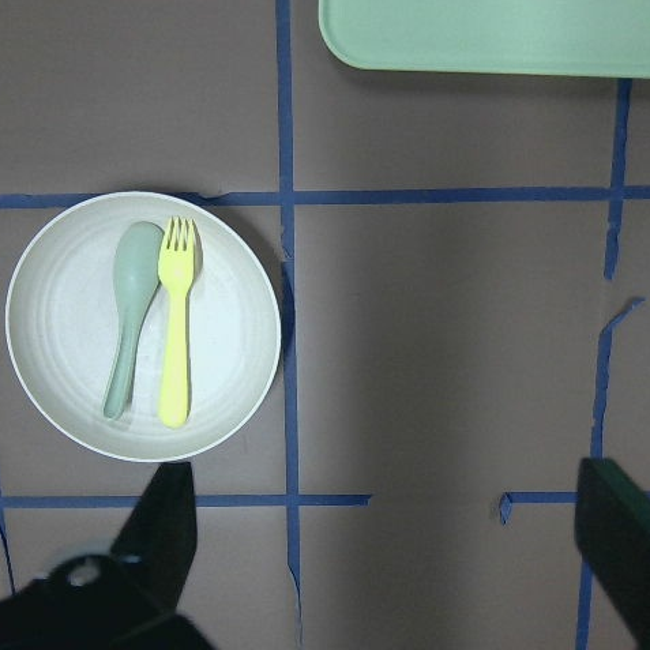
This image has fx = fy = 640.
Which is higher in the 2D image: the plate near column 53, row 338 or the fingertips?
the plate near column 53, row 338
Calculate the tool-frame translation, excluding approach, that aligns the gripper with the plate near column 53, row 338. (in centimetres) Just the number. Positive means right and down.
[-23.6, 4.3]
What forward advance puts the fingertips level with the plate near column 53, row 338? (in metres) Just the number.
0.320
